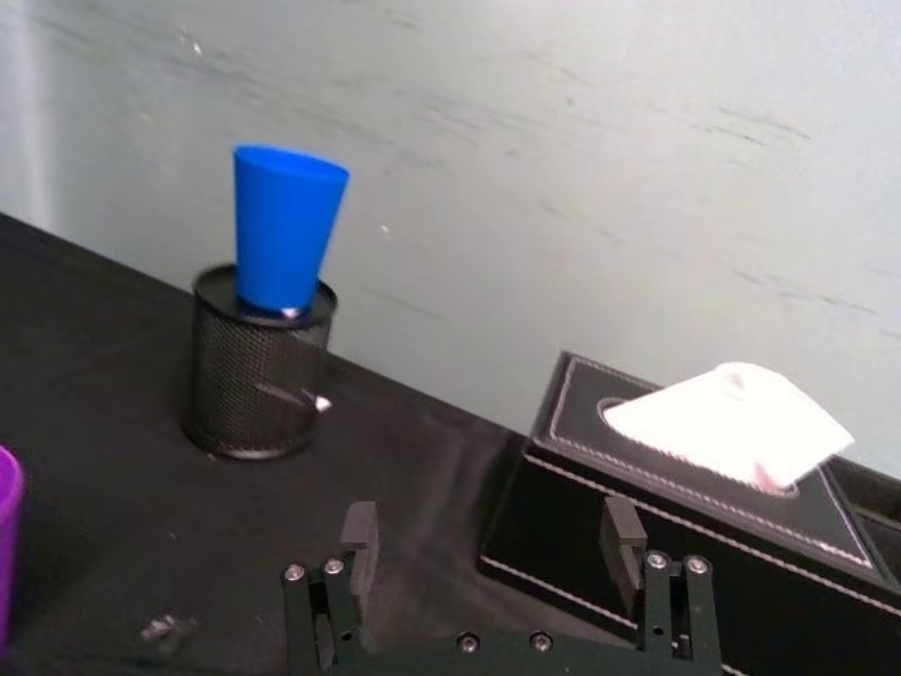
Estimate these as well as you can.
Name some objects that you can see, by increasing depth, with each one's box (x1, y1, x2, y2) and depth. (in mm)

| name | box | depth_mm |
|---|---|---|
| black leather tissue box | [479, 353, 901, 676] | 253 |
| blue plastic cup | [234, 145, 349, 311] | 285 |
| white tissue | [601, 363, 853, 490] | 294 |
| black mesh pen holder | [182, 265, 336, 459] | 316 |

